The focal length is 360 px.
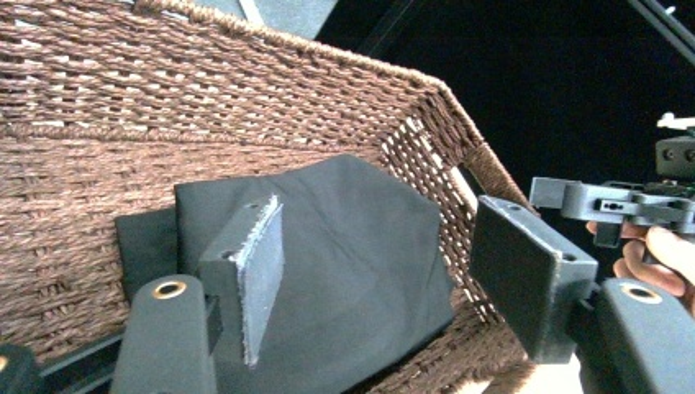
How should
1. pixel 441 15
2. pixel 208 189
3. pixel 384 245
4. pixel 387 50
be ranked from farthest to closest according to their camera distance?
pixel 387 50, pixel 441 15, pixel 384 245, pixel 208 189

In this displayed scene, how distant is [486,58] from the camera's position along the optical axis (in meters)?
1.287

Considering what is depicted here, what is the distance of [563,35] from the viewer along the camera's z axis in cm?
110.8

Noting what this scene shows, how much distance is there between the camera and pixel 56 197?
0.212 metres

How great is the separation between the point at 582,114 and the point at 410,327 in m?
1.138

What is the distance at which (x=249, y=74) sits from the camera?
0.851 ft

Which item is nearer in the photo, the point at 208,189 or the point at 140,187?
the point at 208,189

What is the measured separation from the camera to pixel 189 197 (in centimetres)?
15.6

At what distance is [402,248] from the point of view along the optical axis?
314mm

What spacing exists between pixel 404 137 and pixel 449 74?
1100 mm

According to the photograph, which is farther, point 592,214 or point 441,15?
point 441,15

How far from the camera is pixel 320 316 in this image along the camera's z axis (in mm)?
215

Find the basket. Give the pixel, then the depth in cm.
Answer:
(164, 105), 25.0 cm

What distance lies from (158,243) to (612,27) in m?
1.299

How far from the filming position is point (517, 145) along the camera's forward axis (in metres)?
1.251

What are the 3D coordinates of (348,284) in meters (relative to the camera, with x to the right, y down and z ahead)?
(0.002, 0.060, 0.243)

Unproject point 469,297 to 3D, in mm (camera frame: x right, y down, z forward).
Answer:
(137, 112, 391)

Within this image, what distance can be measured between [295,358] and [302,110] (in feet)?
0.705
